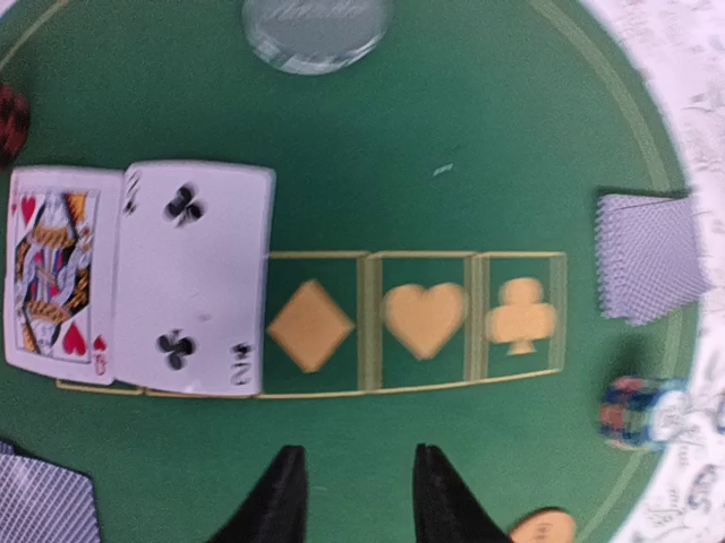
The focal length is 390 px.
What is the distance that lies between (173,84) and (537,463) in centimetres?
23.6

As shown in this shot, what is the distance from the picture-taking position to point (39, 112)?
0.394 feet

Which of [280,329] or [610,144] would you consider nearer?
[280,329]

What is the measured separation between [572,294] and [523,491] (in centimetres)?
10.0

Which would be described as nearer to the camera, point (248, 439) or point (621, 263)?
point (248, 439)

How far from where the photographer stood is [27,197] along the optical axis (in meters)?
0.114

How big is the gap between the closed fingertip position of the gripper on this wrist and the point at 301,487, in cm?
1.9

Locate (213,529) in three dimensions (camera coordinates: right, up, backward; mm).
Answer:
(-63, -114, -132)

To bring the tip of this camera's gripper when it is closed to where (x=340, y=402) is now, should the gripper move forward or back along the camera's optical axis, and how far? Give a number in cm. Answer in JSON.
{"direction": "forward", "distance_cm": 4.9}

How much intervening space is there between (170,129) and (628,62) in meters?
0.252

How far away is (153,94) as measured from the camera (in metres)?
0.130

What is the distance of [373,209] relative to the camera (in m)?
0.145

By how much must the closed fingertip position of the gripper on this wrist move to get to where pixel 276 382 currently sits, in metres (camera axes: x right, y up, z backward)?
(-0.031, 0.008, -0.045)

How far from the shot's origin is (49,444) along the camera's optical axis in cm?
12.0

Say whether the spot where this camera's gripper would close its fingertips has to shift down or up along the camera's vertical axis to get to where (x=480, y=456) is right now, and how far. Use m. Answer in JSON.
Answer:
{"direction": "down", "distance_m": 0.033}

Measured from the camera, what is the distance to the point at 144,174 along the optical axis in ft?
0.422

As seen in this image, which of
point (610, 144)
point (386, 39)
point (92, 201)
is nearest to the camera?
point (92, 201)

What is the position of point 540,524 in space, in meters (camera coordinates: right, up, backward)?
(0.096, -0.136, -0.157)

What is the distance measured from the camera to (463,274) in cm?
15.1

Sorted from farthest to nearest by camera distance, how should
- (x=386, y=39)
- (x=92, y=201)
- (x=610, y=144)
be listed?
(x=610, y=144) → (x=386, y=39) → (x=92, y=201)

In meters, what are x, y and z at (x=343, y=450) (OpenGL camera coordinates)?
(-0.006, -0.074, -0.143)

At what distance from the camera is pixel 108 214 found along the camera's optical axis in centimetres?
12.6

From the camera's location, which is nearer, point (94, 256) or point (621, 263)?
point (94, 256)

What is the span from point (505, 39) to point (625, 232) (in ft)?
0.373

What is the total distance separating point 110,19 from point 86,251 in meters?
0.107

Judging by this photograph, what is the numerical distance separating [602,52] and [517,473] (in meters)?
0.233

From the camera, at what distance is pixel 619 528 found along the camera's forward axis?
17.3 cm
